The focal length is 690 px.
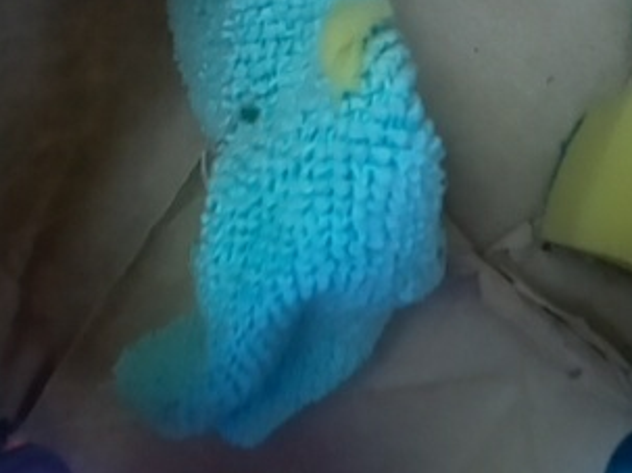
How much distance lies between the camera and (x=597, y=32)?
0.125m

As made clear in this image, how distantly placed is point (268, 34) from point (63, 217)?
0.069 m

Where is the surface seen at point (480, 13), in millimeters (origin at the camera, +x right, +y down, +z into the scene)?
(31, -42, 128)

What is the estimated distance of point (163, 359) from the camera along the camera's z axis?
11.7 cm

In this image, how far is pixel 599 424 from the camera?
0.128 meters

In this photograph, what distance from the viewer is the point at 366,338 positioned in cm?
10.8

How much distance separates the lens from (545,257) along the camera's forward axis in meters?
0.130

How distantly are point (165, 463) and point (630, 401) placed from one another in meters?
0.097

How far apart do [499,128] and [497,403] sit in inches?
2.09

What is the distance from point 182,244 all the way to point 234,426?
41 mm

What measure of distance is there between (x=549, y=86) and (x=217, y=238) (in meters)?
0.073

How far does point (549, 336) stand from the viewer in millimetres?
129

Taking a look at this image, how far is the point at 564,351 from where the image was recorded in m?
0.129

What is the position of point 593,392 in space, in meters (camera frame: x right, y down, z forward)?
(0.052, 0.029, 0.128)

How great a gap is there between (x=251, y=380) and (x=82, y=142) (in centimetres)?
5.9

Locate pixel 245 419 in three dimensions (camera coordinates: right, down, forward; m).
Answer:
(-0.012, 0.030, 0.114)

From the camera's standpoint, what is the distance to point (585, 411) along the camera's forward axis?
0.422 feet

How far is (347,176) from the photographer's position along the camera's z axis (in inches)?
3.07
